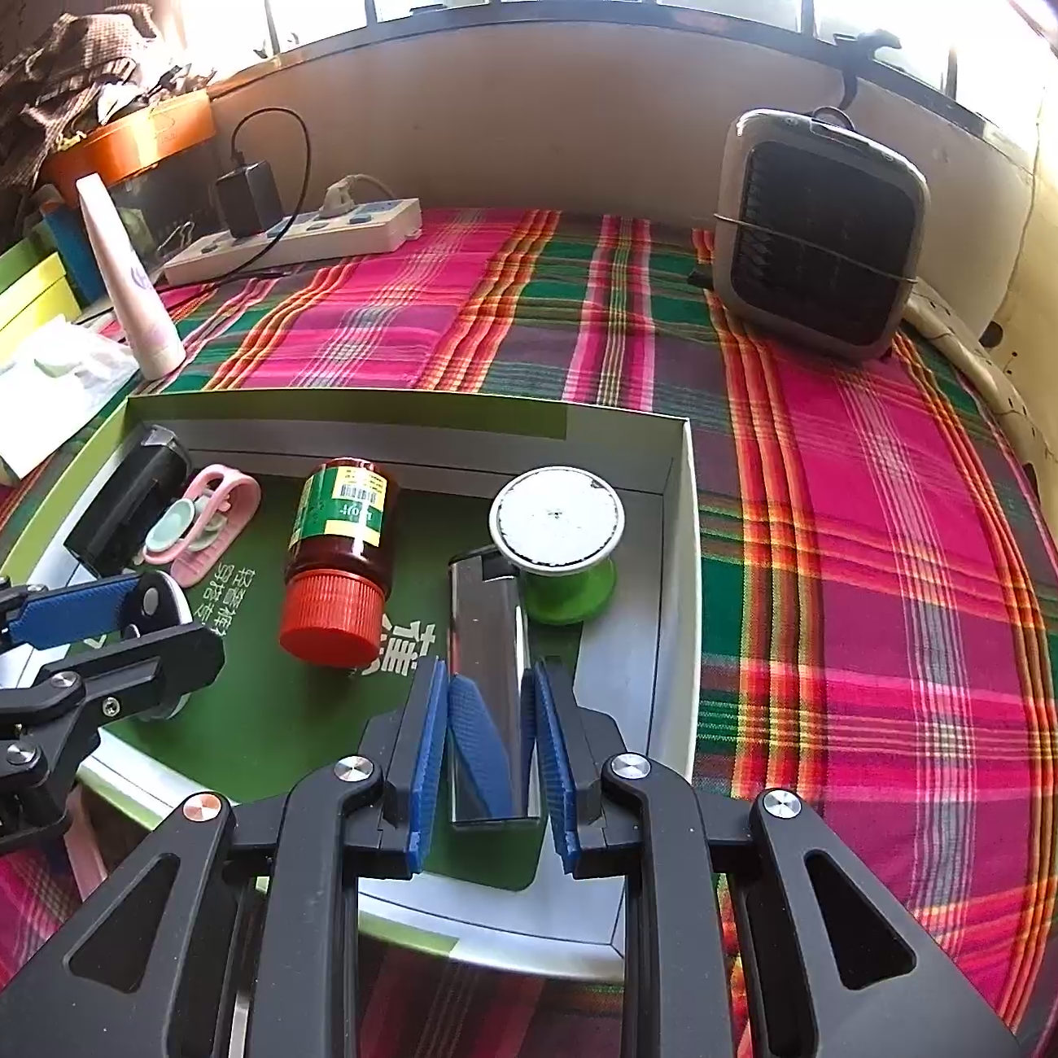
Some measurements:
Operator: if the fingers only open to 0.65 inches, is the red-capped brown bottle too wide for them?
Robot: yes
Operator: in this photo, which way does the green spool have to slide to end up at the small heater: right or left?
Robot: right
Operator: Given the small heater, is the red-capped brown bottle left or right of it in the image?
Robot: left
Operator: is the silver lighter left or right of the small heater in this picture?
Robot: left
Operator: In the image, to move the small heater to the silver lighter, is the direction down or up?
Robot: down
Operator: Which vertical direction in the frame gets the small heater over to the green spool?
Robot: down
